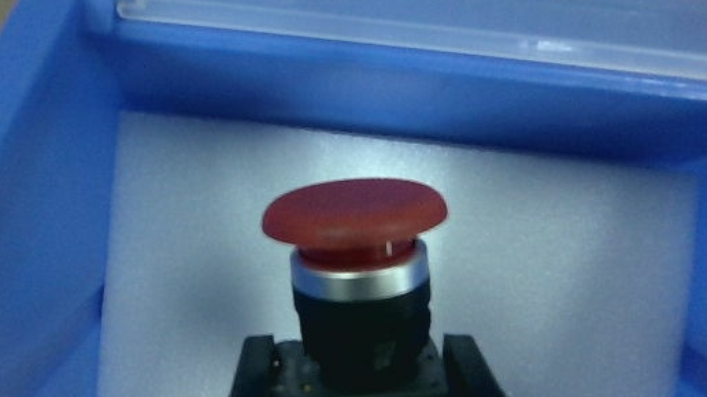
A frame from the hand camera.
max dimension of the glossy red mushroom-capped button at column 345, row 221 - 3.7 centimetres.
